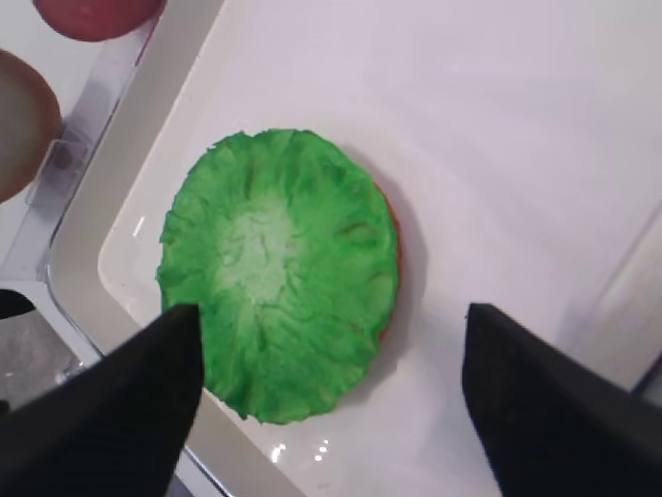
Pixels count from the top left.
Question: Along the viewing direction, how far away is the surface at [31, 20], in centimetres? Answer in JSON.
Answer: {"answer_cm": 33.2}

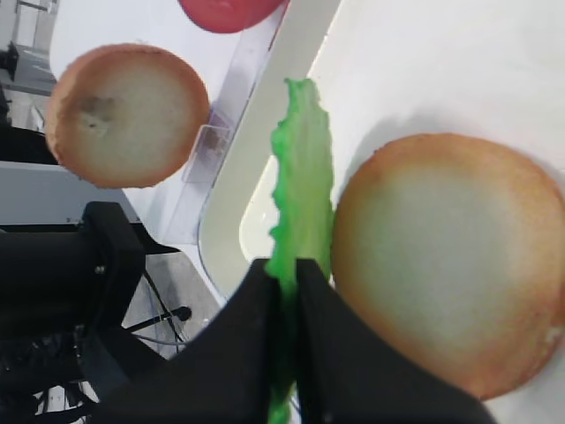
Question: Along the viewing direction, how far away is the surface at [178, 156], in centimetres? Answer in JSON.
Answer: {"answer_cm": 29.0}

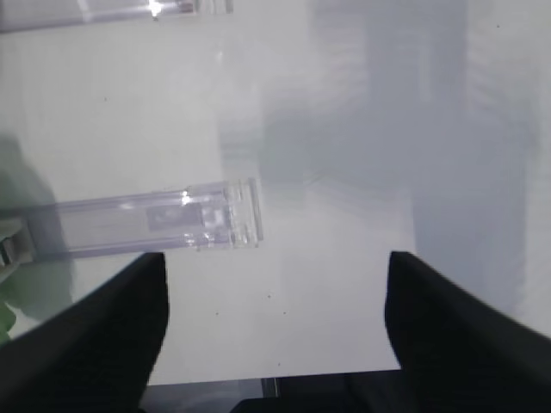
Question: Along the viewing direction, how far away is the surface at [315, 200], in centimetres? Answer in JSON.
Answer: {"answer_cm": 23.7}

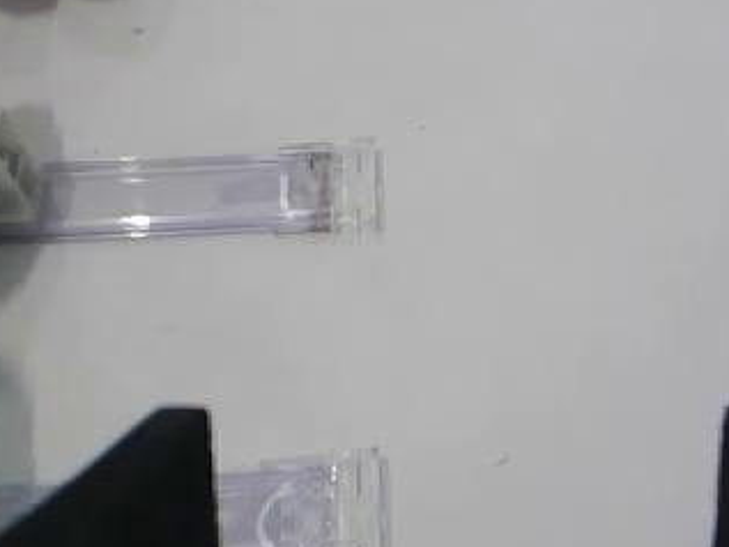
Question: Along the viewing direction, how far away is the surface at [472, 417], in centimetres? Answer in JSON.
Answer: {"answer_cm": 35.4}

